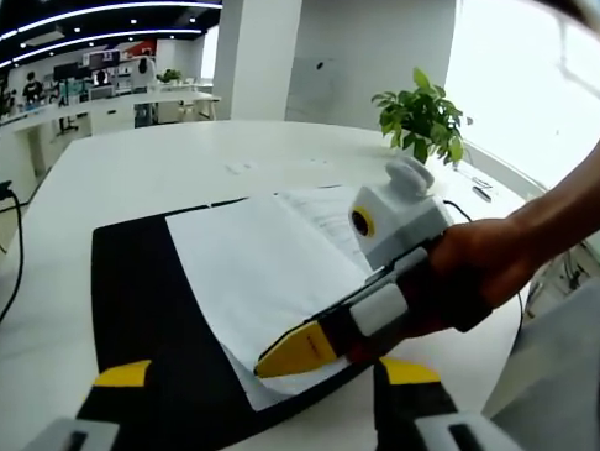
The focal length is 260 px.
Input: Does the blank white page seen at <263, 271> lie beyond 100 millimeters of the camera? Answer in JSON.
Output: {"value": true}
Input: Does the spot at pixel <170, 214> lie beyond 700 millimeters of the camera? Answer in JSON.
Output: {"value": false}
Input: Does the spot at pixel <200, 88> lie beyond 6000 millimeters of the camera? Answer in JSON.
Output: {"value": false}
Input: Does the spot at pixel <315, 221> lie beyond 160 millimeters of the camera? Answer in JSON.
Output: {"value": true}
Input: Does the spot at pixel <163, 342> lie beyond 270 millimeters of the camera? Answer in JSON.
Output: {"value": false}
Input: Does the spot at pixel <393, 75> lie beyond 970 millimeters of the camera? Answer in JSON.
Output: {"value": true}
